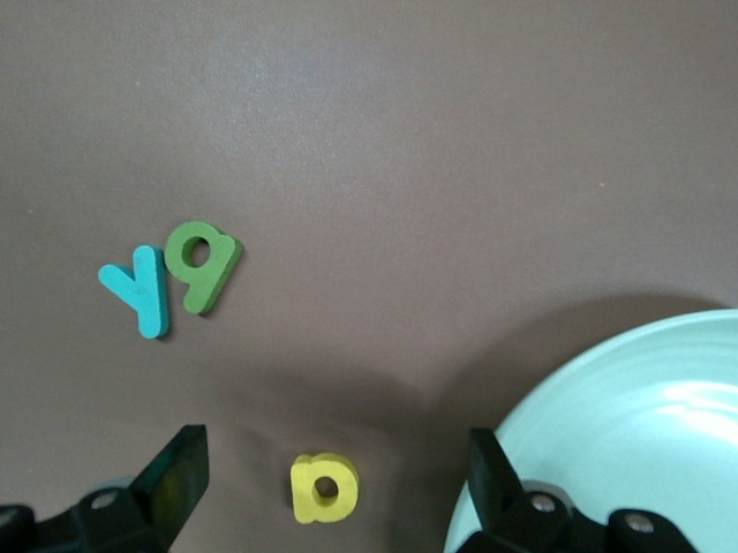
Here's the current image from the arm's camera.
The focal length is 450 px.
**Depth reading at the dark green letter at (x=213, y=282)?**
167 mm.

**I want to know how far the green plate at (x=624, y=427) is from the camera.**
167 mm.

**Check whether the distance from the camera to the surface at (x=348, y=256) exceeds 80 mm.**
Yes.

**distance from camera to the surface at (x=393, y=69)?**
172 mm.

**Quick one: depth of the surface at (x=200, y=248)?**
173 mm.

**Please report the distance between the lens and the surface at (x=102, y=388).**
176 mm.

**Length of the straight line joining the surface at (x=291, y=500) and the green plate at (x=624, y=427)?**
131 mm.

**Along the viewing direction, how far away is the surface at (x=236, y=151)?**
173 mm.

